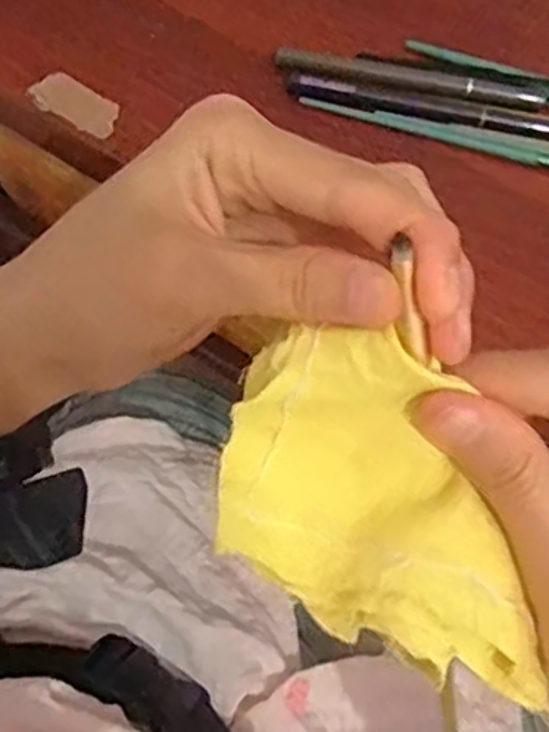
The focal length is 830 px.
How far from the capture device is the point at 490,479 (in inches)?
7.62

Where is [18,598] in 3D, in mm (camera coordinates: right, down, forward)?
(-129, 116, 427)

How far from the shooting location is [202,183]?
204mm

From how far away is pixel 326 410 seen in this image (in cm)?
20.0

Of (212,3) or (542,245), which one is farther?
(212,3)

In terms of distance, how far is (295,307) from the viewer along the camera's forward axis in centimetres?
19.8

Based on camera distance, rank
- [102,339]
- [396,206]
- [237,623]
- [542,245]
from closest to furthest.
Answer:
[396,206] → [102,339] → [542,245] → [237,623]

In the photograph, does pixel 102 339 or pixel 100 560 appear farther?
pixel 100 560

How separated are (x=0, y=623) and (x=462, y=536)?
298 millimetres

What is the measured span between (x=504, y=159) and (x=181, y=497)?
0.243m

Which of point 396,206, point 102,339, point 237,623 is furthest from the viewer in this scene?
point 237,623

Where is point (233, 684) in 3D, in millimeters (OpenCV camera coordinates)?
(-20, 147, 406)

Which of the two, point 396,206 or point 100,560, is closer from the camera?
point 396,206

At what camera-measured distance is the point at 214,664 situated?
0.407m

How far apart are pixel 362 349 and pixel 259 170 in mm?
49

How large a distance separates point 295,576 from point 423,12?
1.259 feet

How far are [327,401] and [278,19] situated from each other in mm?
327

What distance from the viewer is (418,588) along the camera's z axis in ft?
0.612

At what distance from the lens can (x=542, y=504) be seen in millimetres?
192

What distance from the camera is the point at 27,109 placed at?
37.0 centimetres

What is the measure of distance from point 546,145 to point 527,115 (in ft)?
0.056

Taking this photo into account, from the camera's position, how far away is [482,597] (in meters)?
0.189

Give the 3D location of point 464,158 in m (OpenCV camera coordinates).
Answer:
(0.086, -0.094, 0.374)
